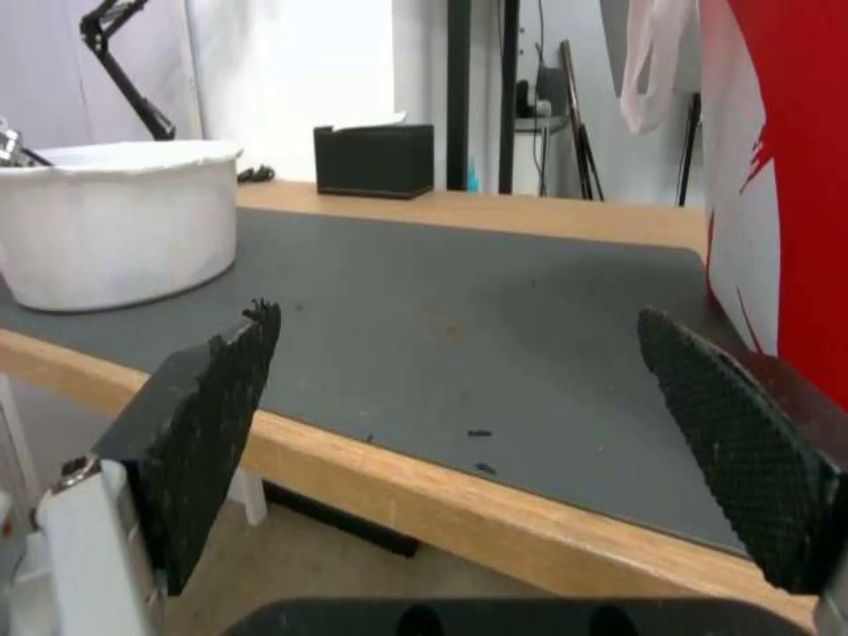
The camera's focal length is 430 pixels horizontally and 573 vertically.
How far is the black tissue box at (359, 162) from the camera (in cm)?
83.1
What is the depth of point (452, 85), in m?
0.957
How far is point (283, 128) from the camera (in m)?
0.990
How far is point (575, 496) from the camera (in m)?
0.209
